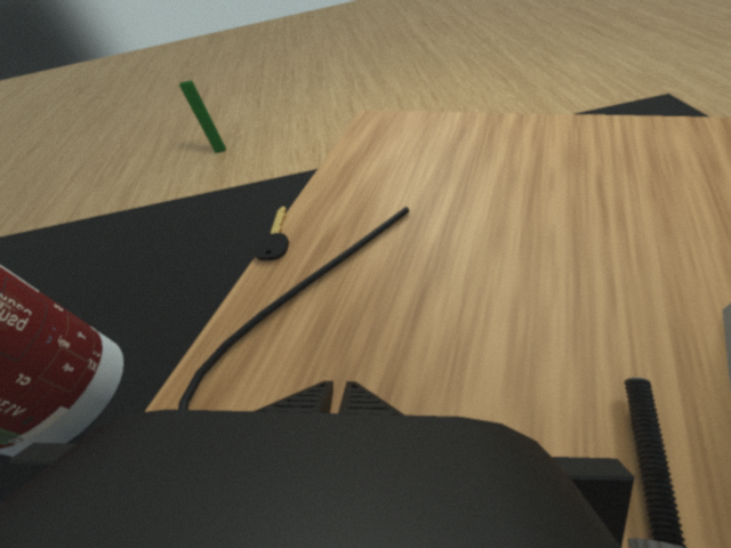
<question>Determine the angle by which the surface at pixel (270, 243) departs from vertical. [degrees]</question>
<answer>about 90°</answer>
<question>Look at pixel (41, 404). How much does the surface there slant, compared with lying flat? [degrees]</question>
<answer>about 90°</answer>
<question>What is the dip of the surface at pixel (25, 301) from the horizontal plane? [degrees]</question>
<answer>about 90°</answer>
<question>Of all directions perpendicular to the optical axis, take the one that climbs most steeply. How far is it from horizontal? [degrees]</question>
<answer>about 40°</answer>
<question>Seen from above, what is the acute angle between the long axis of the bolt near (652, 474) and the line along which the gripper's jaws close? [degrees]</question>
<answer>about 75°</answer>
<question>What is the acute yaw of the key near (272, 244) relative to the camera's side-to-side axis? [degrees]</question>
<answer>about 86°</answer>
